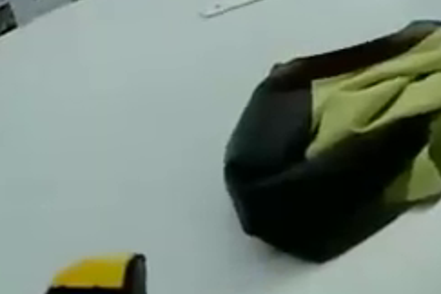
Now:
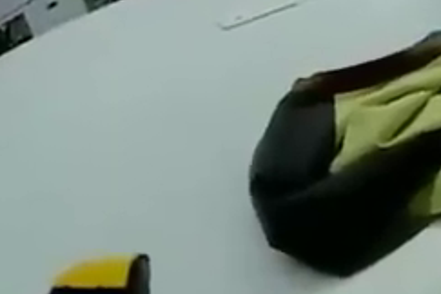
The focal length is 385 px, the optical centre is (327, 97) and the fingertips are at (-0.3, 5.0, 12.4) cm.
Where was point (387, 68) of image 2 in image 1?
[365, 54]
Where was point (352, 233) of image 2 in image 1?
[327, 218]
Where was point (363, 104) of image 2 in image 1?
[341, 89]
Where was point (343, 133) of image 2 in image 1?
[320, 119]
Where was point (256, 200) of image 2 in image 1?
[231, 185]
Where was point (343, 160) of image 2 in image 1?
[319, 145]
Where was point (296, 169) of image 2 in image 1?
[272, 154]
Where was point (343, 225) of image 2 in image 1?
[318, 211]
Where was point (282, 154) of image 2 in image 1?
[258, 138]
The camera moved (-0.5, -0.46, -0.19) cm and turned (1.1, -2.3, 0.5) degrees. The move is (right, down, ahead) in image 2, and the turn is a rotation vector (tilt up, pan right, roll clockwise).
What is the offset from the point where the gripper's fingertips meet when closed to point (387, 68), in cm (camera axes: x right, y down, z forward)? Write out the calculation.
Same point in image 1: (365, 54)
Lens distortion: small
With the camera's turn undone = (365, 54) rotated by (-1.1, 2.3, -0.5) degrees = (380, 61)
Shift in x = 380 - 387 = -7 px, too small to triangulate
Depth by eye ≈ 28.5 cm
Right of the camera = (x - centre x) * depth / focal length = (387 - 327) * 28.5 / 385 = 4.4 cm
Down from the camera = (y - centre y) * depth / focal length = (68 - 97) * 28.5 / 385 = -2.1 cm
Offset = (right, down, depth) - fingertips = (4.4, -2.1, 28.5) - (-0.3, 5.0, 12.4) = (4.7, -7.1, 16.1) cm
Is that point where the fingertips would close? no
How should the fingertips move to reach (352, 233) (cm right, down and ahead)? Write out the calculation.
Same point in image 1: (327, 218)
Lens distortion: small
With the camera's turn undone = (327, 218) rotated by (-1.1, 2.3, -0.5) degrees = (344, 226)
Shift in x = 344 - 352 = -8 px, too small to triangulate
Depth by eye ≈ 20.5 cm
Right of the camera ≈ 1.4 cm
Down from the camera ≈ 7.5 cm
Offset = (right, down, depth) - fingertips = (1.4, 7.5, 20.5) - (-0.3, 5.0, 12.4) = (1.7, 2.5, 8.1) cm
Is that point where the fingertips would close? no
